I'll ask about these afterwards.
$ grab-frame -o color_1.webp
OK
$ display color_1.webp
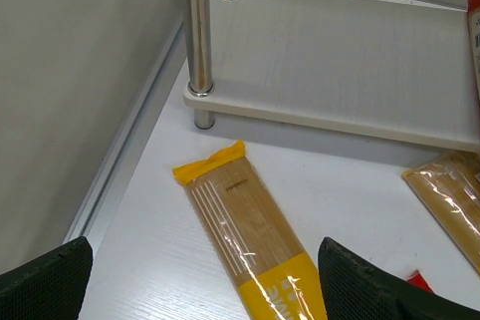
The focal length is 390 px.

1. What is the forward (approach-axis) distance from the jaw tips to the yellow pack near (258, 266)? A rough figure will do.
12 centimetres
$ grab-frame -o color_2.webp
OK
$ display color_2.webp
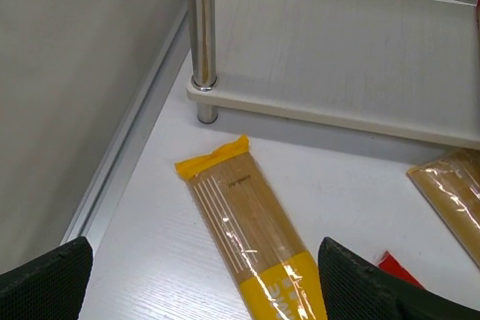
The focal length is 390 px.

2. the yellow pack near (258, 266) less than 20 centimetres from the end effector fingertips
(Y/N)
N
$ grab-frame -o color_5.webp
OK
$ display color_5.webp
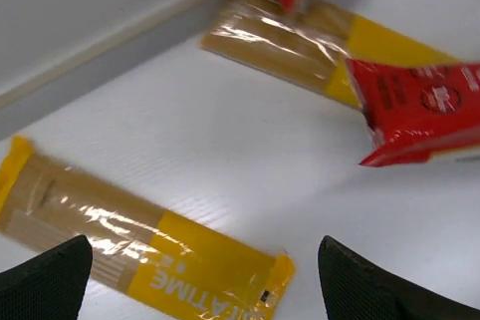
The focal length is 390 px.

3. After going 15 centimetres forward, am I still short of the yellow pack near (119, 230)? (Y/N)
N
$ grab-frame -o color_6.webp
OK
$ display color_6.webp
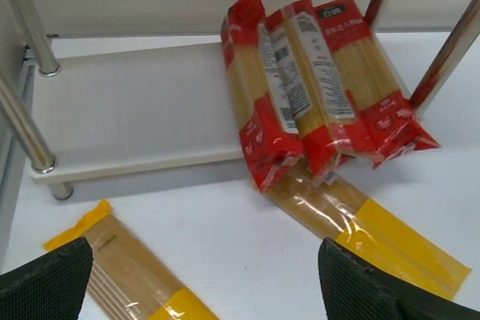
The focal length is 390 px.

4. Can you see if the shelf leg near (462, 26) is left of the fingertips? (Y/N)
N
